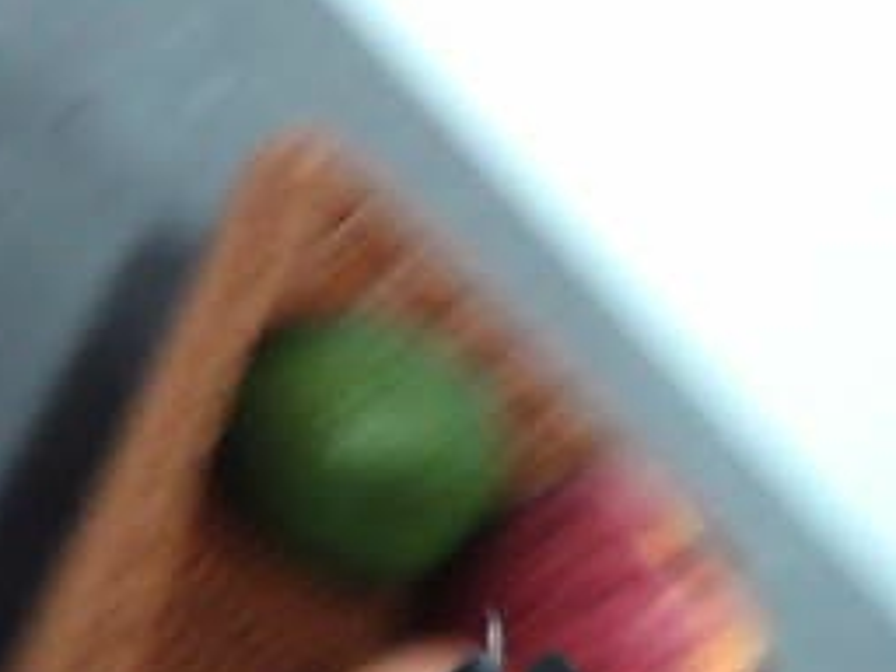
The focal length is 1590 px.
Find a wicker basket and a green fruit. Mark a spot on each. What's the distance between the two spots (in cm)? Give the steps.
Wicker basket: pixel (225, 635), depth ≈ 34.3 cm
Green fruit: pixel (365, 435), depth ≈ 34.7 cm
Difference across the image ≈ 5.2 cm
Depth difference = 34.7 − 34.3 = 0.4 cm
Straight-line distance = √(difference across the image² + depth difference²) = √(5.2² + 0.4²) = 5.2 cm
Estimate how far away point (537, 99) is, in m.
0.76
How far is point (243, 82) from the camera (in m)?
0.57
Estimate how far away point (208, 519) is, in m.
0.36
